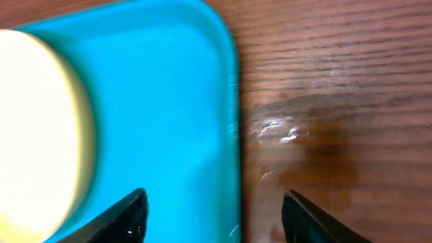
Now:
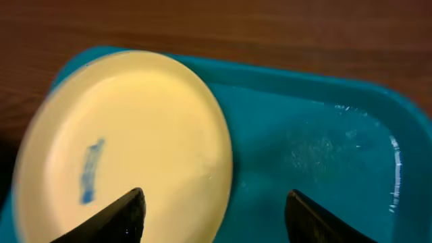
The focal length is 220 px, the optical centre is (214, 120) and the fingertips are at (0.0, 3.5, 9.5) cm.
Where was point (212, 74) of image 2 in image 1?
[62, 34]
